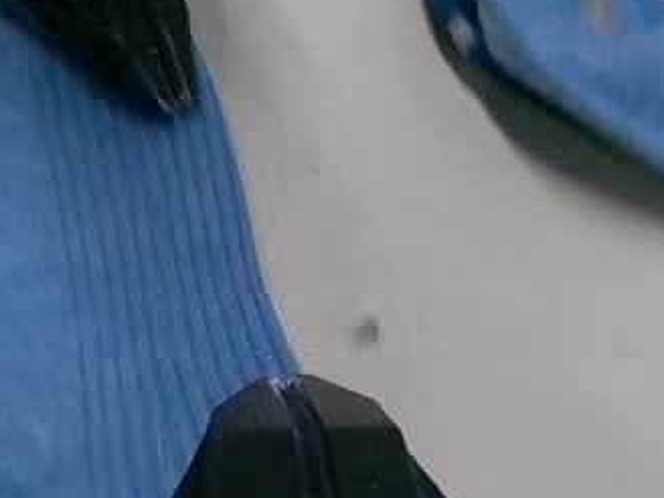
Q1. If you measured straight from the spot at pixel (199, 383) to the spot at pixel (17, 276) with a ruler, what would you get? Measure in centimeters.
A1. 4.0 cm.

Q2. Measure the straight-line distance from the spot at pixel (278, 181) to the spot at pixel (539, 154). Measure in centimeters.
A2. 6.8 cm.

Q3. Camera-to-spot at pixel (17, 276) range? Measure in centimeters.
A3. 13.7 cm.

Q4. What's the additional depth of the spot at pixel (278, 181) compared with the spot at pixel (199, 383)? Measure in centimeters.
A4. 4.9 cm.

Q5. i need the depth for the spot at pixel (15, 484)
Measure in centimeters.
A5. 11.3 cm.

Q6. So how far is the spot at pixel (247, 88) from the spot at pixel (616, 162)? Measure in centimeters.
A6. 9.4 cm.

Q7. Give the depth of the spot at pixel (247, 88) relative to the camera. Measure in centimeters.
A7. 19.9 cm.

